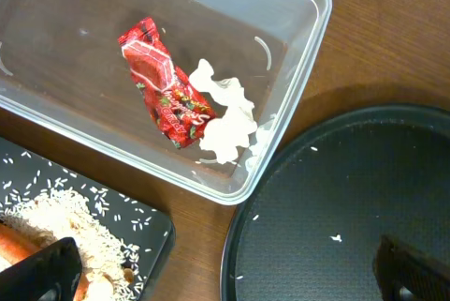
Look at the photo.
the shallow black tray at 399,171 sideways distance from gripper: 7.2 inches to the right.
gripper tip distance to the red foil wrapper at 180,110: 9.2 inches.
TCP approach offset of the shallow black tray at 399,171: 8.3 inches.
